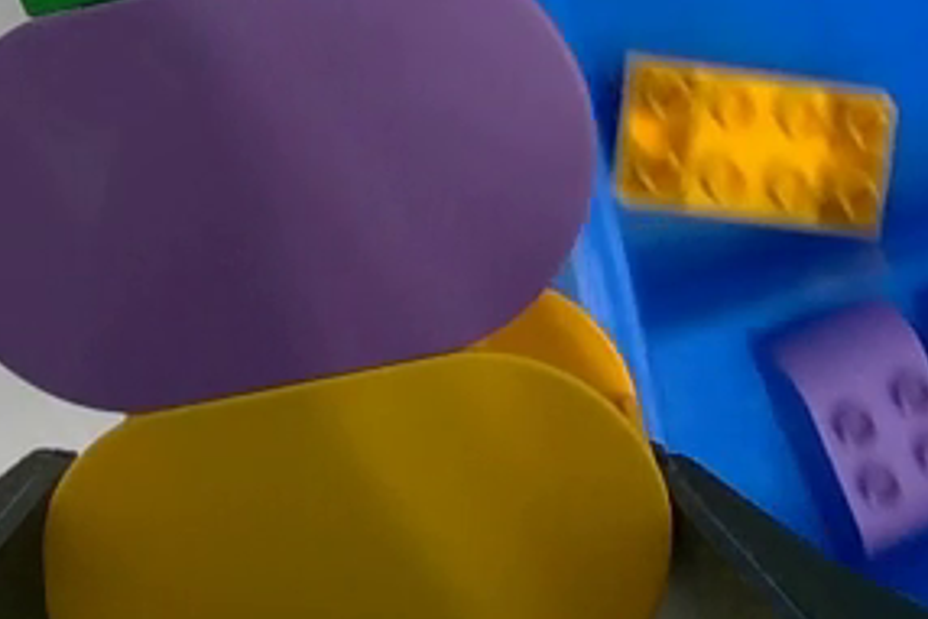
Give your best guess for how wide the yellow lego at pixel [721, 144] is. Give it in centimeters. Leave out the unit.
Answer:
3.4
distance the purple brick at pixel [864, 380] and the purple plate at pixel [309, 163]
Give it in centimeters. Leave out the unit.
Answer:
21.8
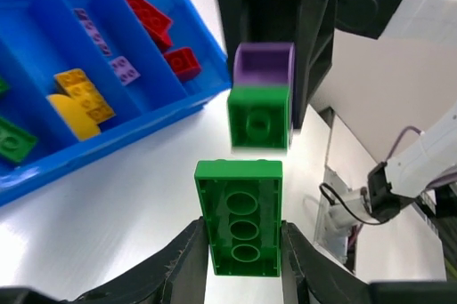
Give your best guess for how wide the green brick at pixel [240, 192] is. Give it in centimeters. Leave out the unit.
Answer:
3.1
distance the divided blue bin at pixel [28, 32] and the green brick at pixel [240, 192]
Give it in centimeters. Leave out the unit.
Answer:
39.1
